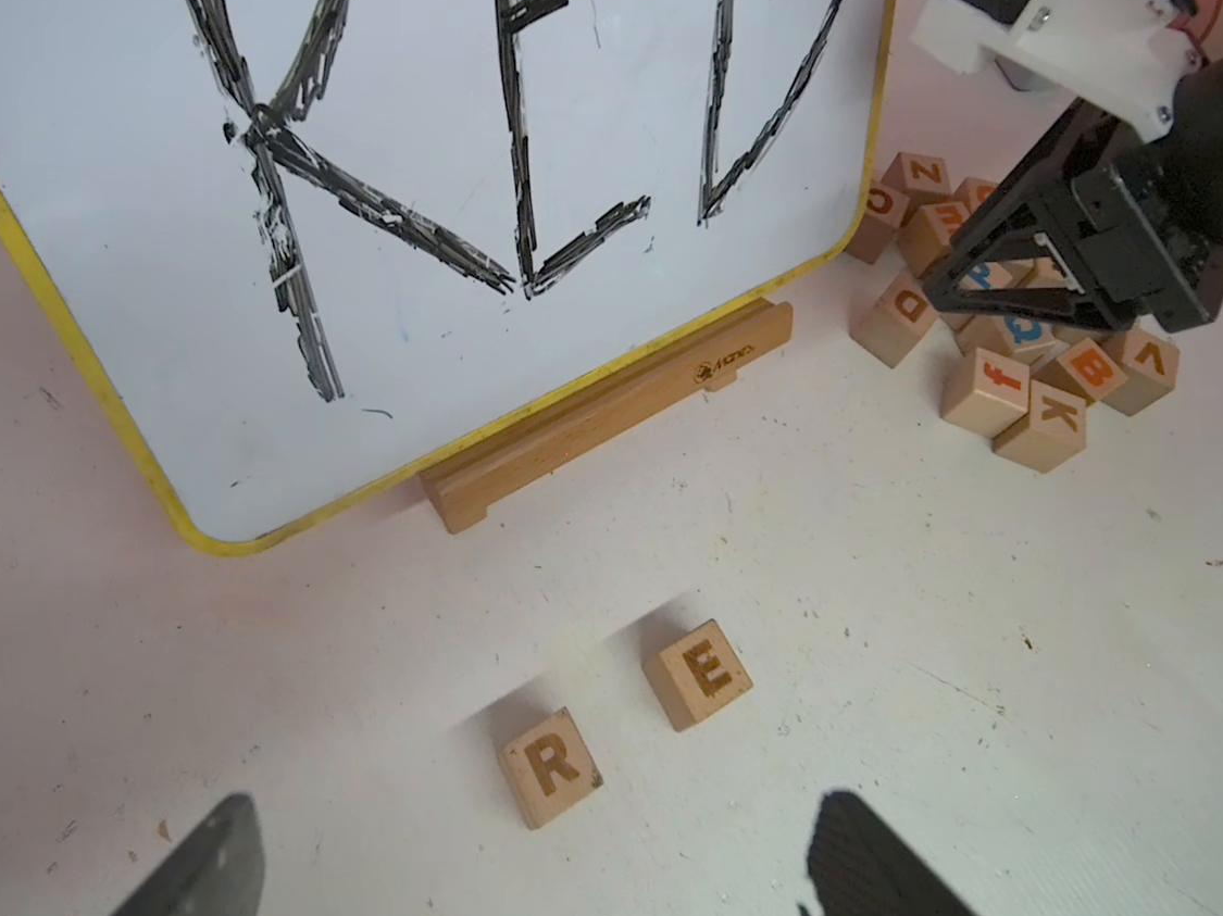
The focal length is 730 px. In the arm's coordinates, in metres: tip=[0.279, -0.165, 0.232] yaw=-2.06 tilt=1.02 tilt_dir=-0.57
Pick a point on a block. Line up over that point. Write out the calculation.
Block: pixel (551, 773)
Where the gripper would land: (468, 878)
Offset right in the picture ≈ 0.030 m
Offset up in the picture ≈ 0.032 m
Picture right, in the arm's axes = (cos(yaw), sin(yaw)) = (cos(-2.06), sin(-2.06)) = (-0.470, -0.883)
Picture up, in the arm's axes = (-sin(yaw), cos(yaw)) = (0.883, -0.470)
Move = offset right × picture right + offset up × picture up = 0.030 × (-0.470, -0.883) + 0.032 × (0.883, -0.470) = (0.014, -0.042) m
Target = tip + move = (0.279, -0.165) + (0.014, -0.042) = (0.293, -0.207) m
Length of the move = √(0.014² + (-0.042)²) = 0.044 m
Already lined up (within 0.02 m)? 0.044 ≥ 0.02, so no
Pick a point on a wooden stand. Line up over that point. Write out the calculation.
Wooden stand: pixel (501, 465)
Where the gripper would land: (468, 878)
Offset right in the picture ≈ 0.005 m
Offset up in the picture ≈ 0.137 m
Picture right, in the arm's axes = (cos(yaw), sin(yaw)) = (cos(-2.06), sin(-2.06)) = (-0.470, -0.883)
Picture up, in the arm's axes = (-sin(yaw), cos(yaw)) = (0.883, -0.470)
Move = offset right × picture right + offset up × picture up = 0.005 × (-0.470, -0.883) + 0.137 × (0.883, -0.470) = (0.119, -0.069) m
Target = tip + move = (0.279, -0.165) + (0.119, -0.069) = (0.398, -0.234) m
Length of the move = √(0.119² + (-0.069)²) = 0.138 m
Already lined up (within 0.02 m)? 0.138 ≥ 0.02, so no
